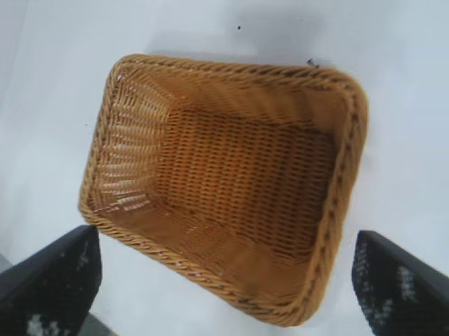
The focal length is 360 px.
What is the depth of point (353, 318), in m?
0.308
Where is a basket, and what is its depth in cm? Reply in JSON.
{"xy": [222, 169], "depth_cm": 39.1}
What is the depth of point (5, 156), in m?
0.628
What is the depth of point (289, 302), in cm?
26.2
